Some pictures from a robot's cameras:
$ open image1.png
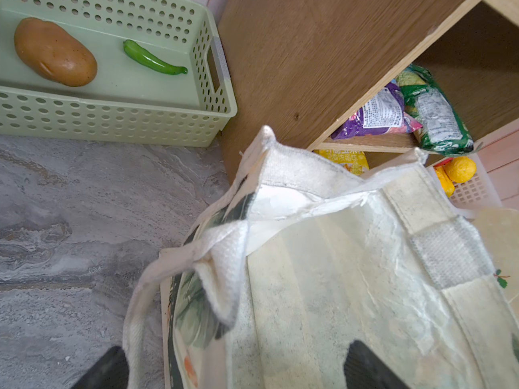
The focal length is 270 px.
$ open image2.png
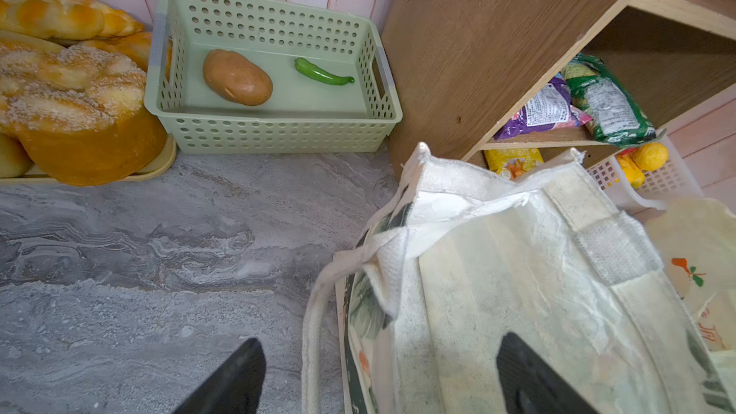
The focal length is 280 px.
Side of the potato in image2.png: left.
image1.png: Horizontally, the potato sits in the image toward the left.
